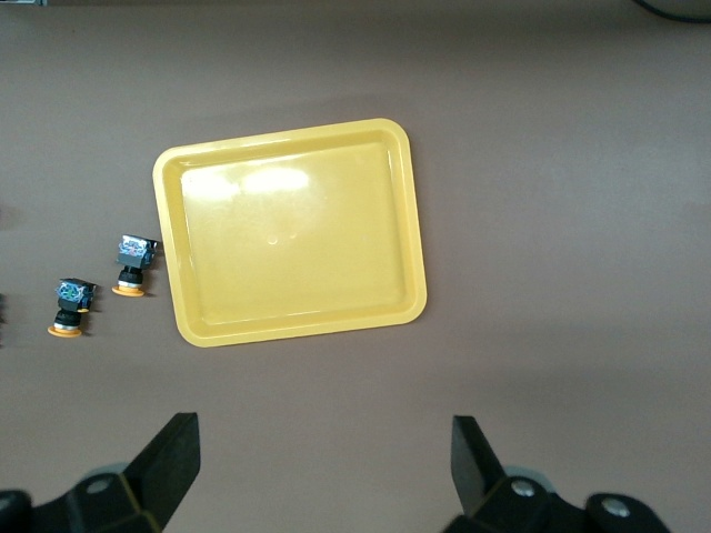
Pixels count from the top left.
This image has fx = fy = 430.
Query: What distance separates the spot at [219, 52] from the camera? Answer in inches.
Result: 22.4 in
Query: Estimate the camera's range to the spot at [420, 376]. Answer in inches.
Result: 23.3 in
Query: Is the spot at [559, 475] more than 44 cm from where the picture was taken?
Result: Yes
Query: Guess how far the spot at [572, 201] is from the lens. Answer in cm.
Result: 56.8 cm
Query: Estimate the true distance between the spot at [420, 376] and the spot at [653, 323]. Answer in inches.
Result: 12.7 in
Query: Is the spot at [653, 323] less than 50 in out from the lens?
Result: Yes
